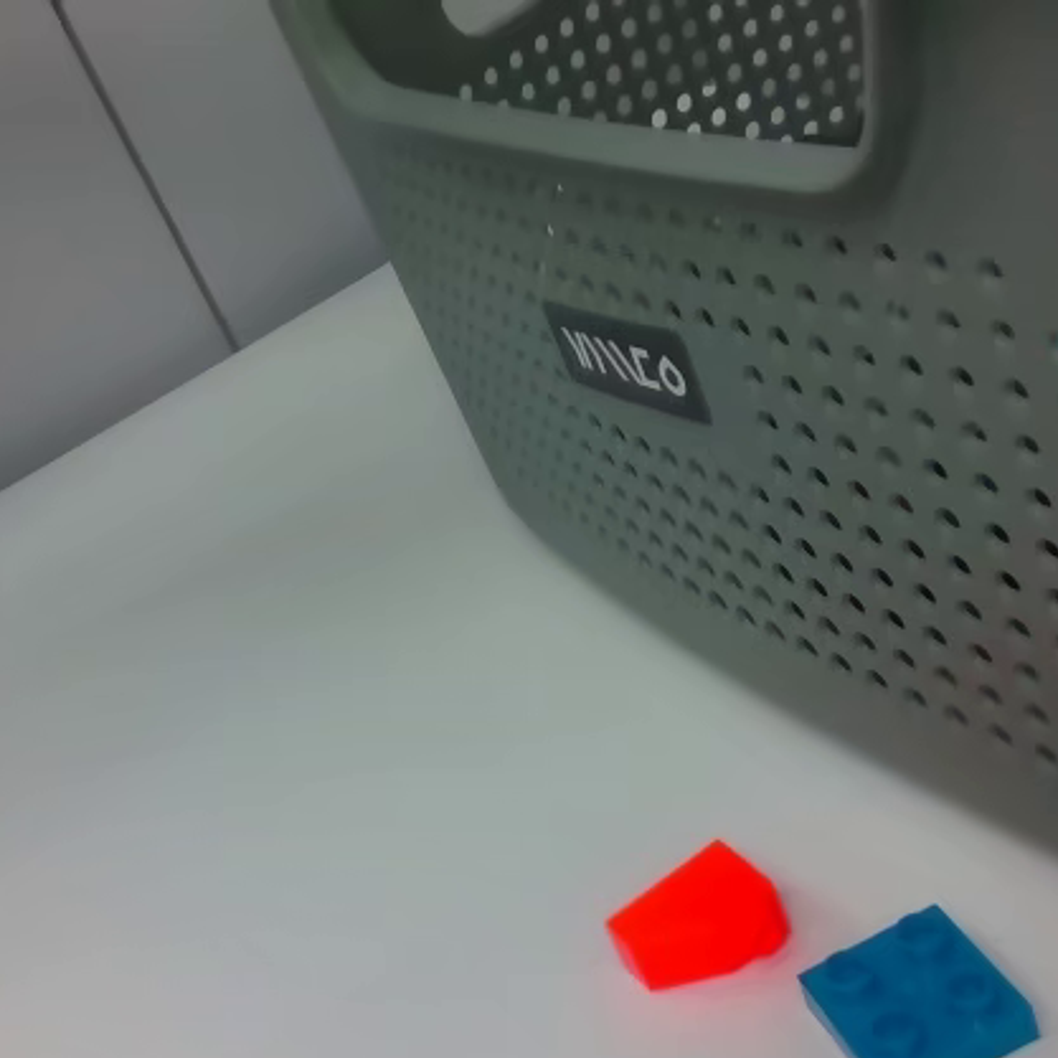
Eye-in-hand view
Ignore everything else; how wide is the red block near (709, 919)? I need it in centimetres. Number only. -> 2.3
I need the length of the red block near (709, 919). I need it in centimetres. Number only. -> 3.3
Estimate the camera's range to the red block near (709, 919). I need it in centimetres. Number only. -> 31.5
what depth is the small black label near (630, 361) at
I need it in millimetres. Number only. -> 317
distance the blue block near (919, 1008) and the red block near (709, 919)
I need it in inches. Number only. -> 1.8
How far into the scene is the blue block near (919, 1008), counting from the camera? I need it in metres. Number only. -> 0.284
